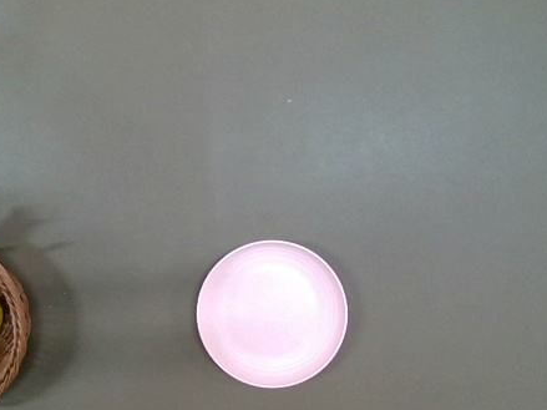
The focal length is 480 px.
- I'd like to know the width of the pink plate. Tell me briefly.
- About 0.199 metres, judging by the image.
